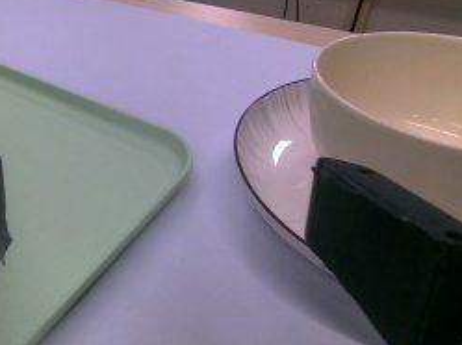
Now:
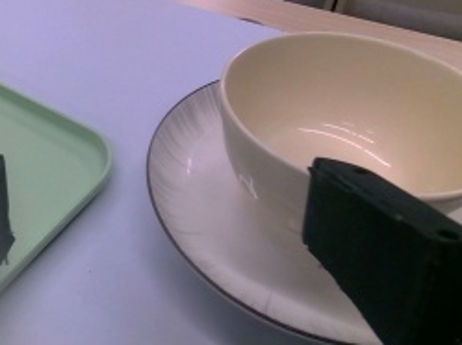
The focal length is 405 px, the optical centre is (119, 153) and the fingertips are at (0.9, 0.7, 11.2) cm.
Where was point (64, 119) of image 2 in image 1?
[135, 121]
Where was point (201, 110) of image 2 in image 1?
[273, 111]
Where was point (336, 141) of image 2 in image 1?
[419, 137]
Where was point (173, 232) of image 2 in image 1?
[272, 222]
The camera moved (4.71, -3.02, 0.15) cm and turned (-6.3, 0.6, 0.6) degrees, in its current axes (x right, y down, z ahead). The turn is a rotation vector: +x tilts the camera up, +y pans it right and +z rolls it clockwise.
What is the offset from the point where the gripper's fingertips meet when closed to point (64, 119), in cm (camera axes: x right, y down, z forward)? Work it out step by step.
Same point in image 1: (135, 121)
Lens distortion: small
With the camera's turn undone = (135, 121) rotated by (6.3, -0.6, -0.6) degrees = (130, 75)
Parallax in x = 130 - 64 = 66 px
Pixels from centre = 130 - 119 = 11 px
Depth = (focal length * move right - pixels from centre * move ahead) / parallax = (405 * 4.71 - 11 * 0.15) / 66 = (1907.55 - 1.65) / 66 = 1905.9 / 66 = 28.9 cm
Right of the camera = (x - centre x) * depth / focal length = (64 - 119) * 28.9 / 405 = -3.9 cm
Down from the camera = (y - centre y) * depth / focal length = (119 - 153) * 28.9 / 405 = -2.4 cm
Offset = (right, down, depth) - fingertips = (-3.9, -2.4, 28.9) - (0.9, 0.7, 11.2) = (-4.8, -3.1, 17.7) cm
Would closing now pinch that exact spot? no
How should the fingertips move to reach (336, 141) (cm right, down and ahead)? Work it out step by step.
Same point in image 1: (419, 137)
Lens distortion: small
With the camera's turn undone = (419, 137) rotated by (6.3, -0.6, -0.6) degrees = (415, 89)
Parallax in x = 415 - 336 = 79 px
Pixels from centre = 415 - 119 = 296 px
Depth = (focal length * move right - pixels from centre * move ahead) / parallax = (405 * 4.71 - 296 * 0.15) / 79 = (1907.55 - 44.4) / 79 = 1863.15 / 79 = 23.6 cm
Right of the camera = (x - centre x) * depth / focal length = (336 - 119) * 23.6 / 405 = 12.6 cm
Down from the camera = (y - centre y) * depth / focal length = (141 - 153) * 23.6 / 405 = -0.7 cm
Offset = (right, down, depth) - fingertips = (12.6, -0.7, 23.6) - (0.9, 0.7, 11.2) = (11.7, -1.4, 12.4) cm
Would closing now pinch that exact spot? no
